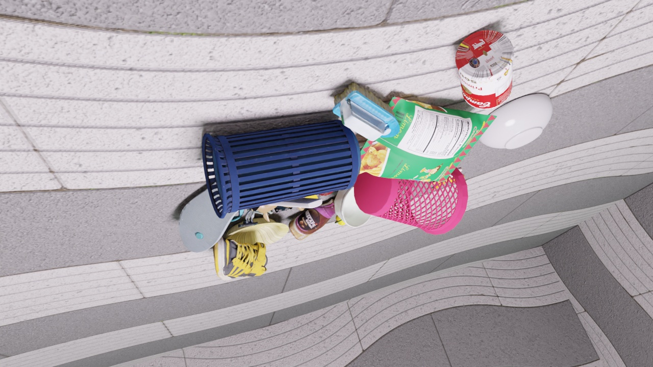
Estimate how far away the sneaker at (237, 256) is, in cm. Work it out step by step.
Edge pixels: (214, 259), (267, 259)
True size across the view: about 13.0 cm
Size in the image = 267 - 214 = 53 px
Focal length: about 470 px
Depth = focal length * true size / size in the image = 470 * 13.0 / 53 = 115.3 cm
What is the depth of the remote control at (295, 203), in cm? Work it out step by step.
Edge pixels: (268, 204), (321, 204)
True size across the view: about 9.7 cm
Size in the image = 321 - 268 = 53 px
Depth = focal length * true size / size in the image = 470 * 9.7 / 53 = 86.0 cm
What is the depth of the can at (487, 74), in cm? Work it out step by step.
Edge pixels: (484, 29), (484, 108)
True size across the view: about 13.2 cm
Size in the image = 108 - 29 = 79 px
Depth = focal length * true size / size in the image = 470 * 13.2 / 79 = 78.5 cm
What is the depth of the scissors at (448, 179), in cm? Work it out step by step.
Edge pixels: (430, 187), (463, 169)
True size across the view: about 10.5 cm
Size in the image = sqrt((463 - 430)^2 + (187 - 169)^2) = 38 px
Depth = focal length * true size / size in the image = 470 * 10.5 / 38 = 129.9 cm
